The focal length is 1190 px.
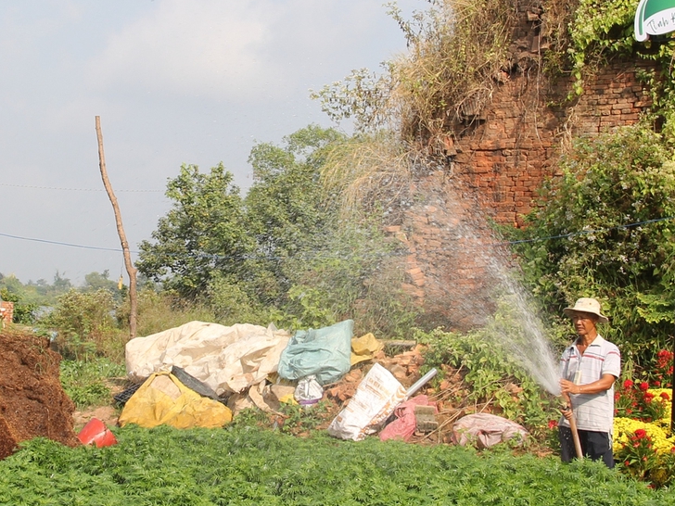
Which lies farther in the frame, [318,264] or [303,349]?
[318,264]

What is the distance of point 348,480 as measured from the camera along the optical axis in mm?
8049

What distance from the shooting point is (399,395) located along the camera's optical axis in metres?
13.1

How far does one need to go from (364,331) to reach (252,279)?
17.2 feet

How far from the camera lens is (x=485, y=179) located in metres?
15.8

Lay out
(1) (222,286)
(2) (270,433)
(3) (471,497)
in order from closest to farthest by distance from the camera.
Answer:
(3) (471,497) < (2) (270,433) < (1) (222,286)

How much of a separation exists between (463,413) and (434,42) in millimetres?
6071

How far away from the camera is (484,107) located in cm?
1594

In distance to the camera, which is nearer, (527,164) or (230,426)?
(230,426)

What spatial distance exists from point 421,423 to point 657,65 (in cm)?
530

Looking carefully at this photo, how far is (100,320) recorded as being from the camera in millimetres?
20670

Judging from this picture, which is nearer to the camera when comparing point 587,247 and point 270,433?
point 270,433

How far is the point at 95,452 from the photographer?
8908 mm

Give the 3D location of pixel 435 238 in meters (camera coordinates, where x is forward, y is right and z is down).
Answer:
(15.96, 1.27, -0.20)

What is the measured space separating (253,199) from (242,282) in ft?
31.3

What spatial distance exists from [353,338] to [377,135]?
4301mm

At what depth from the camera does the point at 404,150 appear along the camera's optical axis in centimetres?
1715

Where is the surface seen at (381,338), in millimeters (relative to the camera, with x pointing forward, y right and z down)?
(15501, 546, 1098)

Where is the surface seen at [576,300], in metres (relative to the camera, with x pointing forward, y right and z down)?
(13.85, 2.68, 0.53)

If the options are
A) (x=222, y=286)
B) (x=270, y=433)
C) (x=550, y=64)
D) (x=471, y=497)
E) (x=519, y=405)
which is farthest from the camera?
(x=222, y=286)

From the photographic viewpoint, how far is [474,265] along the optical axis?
1544 centimetres

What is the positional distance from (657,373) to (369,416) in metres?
3.14

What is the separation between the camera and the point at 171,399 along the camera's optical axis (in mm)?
13353
